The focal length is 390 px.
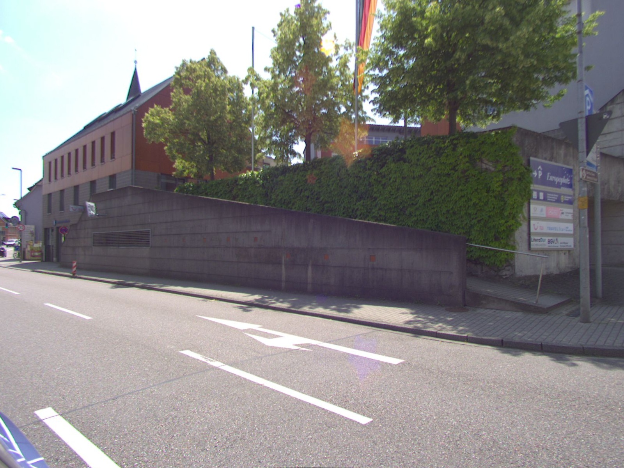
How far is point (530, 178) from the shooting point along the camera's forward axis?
9.74 meters

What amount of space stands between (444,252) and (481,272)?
2.28 metres

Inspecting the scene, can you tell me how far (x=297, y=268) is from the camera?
1136cm

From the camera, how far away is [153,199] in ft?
57.0

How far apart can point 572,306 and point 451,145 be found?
16.0ft

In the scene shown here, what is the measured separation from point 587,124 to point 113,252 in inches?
804

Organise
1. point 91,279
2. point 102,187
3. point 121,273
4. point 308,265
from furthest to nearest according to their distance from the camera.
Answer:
point 102,187, point 121,273, point 91,279, point 308,265

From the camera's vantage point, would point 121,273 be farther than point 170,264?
Yes

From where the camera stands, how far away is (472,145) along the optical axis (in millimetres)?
10255

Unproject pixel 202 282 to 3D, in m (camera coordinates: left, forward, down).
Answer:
(4.11, 14.62, 1.78)

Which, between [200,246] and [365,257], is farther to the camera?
[200,246]

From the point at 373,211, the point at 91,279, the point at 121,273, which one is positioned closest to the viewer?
the point at 373,211

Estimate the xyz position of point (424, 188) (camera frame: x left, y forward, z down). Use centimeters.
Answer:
(-322, 1114, -127)

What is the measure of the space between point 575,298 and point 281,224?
7759 mm

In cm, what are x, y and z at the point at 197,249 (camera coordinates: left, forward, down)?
(436, 1490, 59)

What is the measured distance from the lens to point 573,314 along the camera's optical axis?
741 centimetres

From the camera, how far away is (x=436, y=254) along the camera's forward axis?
28.1 feet

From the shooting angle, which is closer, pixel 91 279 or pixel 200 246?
pixel 200 246

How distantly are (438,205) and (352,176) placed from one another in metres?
3.10

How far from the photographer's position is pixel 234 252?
13394 millimetres

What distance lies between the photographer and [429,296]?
28.3ft

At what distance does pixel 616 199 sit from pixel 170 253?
16.5 meters

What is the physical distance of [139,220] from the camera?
18324 mm
